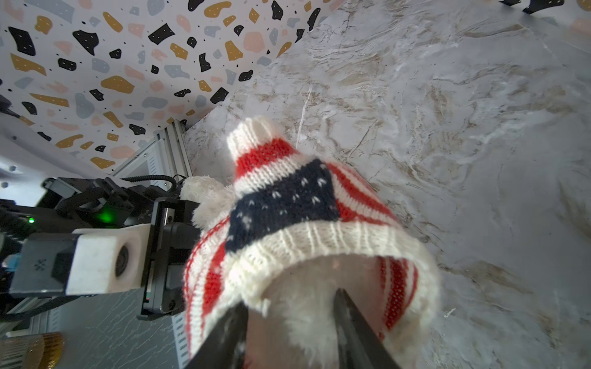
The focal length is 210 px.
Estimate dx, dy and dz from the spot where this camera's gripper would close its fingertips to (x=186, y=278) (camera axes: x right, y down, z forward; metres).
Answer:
(-0.059, 0.002, 0.026)

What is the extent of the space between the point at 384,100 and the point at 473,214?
24.0 cm

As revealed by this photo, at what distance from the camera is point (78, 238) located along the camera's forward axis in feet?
0.38

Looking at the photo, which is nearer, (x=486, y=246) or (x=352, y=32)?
(x=486, y=246)

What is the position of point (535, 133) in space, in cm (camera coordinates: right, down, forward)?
(36.2, -6.7, 30.7)

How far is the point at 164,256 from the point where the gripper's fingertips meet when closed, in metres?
0.14

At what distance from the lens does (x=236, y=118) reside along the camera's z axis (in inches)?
21.40

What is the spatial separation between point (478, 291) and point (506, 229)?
89 millimetres

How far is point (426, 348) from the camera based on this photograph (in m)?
0.27

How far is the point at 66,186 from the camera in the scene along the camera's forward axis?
23.8cm

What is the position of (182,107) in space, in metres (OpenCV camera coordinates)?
(-0.323, -0.210, 0.619)

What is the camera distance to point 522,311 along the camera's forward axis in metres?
0.25

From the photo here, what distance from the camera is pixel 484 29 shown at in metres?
0.39

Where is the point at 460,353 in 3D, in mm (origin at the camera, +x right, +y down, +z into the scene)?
(212, 201, 258)

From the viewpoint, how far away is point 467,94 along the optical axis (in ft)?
1.18

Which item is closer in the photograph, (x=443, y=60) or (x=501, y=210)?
(x=501, y=210)

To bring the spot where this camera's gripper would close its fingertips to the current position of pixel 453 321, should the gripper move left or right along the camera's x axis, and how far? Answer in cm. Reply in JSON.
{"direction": "right", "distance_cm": 21.4}

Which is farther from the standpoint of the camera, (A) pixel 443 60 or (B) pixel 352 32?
(B) pixel 352 32

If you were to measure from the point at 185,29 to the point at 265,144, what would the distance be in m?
0.57

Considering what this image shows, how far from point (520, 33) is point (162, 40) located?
72.0 cm

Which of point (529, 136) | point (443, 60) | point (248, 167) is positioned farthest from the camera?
point (443, 60)

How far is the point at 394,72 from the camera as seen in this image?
0.42 meters

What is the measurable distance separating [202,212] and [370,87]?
405 millimetres

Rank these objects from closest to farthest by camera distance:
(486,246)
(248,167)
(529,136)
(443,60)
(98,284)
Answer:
(248,167) → (98,284) → (486,246) → (529,136) → (443,60)

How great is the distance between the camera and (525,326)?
0.25 meters

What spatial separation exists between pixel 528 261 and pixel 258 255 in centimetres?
37.6

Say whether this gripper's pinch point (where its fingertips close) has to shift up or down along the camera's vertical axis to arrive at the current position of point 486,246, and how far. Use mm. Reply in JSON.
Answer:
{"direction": "down", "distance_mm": 32}
